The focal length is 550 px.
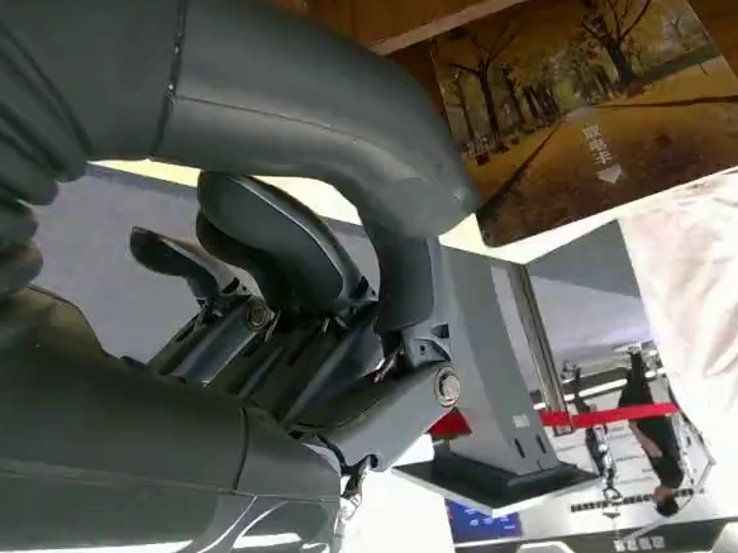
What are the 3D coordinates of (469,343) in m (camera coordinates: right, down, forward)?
(0.252, 0.168, 1.353)

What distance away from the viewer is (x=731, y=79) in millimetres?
109

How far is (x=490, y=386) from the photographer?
1.325 meters

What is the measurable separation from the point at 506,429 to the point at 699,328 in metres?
0.739

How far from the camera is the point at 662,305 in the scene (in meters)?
0.641

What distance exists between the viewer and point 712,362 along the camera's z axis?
23.97 inches

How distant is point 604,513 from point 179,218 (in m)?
6.530

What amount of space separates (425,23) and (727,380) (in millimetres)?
672

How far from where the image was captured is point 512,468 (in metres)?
1.228

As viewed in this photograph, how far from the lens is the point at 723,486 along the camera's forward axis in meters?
5.723

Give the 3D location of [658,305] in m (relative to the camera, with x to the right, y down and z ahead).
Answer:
(0.360, 0.036, 0.647)

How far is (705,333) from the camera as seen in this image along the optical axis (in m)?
0.607

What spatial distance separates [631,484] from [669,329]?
263.41 inches

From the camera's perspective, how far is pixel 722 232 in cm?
58.4

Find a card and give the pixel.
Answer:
(605, 103)
